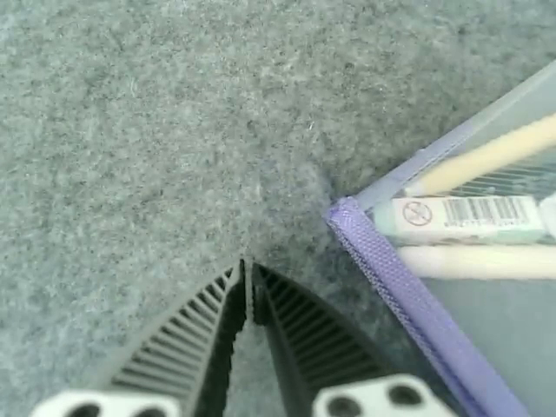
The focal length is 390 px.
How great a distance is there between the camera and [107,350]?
147 mm

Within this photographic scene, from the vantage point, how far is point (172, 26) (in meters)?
0.187

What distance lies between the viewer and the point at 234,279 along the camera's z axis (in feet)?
0.392

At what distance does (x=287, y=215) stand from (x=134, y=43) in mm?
111

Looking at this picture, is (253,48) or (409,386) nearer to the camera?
(409,386)

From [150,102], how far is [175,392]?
135 millimetres

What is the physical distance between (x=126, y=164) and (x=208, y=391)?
0.378 feet

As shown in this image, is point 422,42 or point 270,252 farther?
point 422,42

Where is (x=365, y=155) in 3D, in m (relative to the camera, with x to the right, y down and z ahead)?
(0.037, -0.022, 0.165)

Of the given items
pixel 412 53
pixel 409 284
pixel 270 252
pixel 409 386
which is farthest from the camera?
pixel 412 53

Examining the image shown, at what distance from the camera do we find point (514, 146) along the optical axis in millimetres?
152

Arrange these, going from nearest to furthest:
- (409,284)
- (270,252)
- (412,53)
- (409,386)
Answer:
(409,386) → (409,284) → (270,252) → (412,53)

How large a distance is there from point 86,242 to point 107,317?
0.103 feet

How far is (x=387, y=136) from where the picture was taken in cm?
16.7

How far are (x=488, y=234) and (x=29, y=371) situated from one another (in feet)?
0.586

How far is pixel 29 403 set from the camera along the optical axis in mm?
143

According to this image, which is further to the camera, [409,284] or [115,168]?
[115,168]

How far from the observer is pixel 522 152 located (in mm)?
153

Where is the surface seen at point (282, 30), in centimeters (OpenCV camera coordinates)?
(0.3, -8.3, 18.5)

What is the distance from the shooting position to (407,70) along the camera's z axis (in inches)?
6.93

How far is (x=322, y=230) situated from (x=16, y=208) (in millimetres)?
128

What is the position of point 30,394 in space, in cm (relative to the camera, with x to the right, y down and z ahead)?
(-9.0, 6.9, 14.4)

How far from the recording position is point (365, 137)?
16.7cm
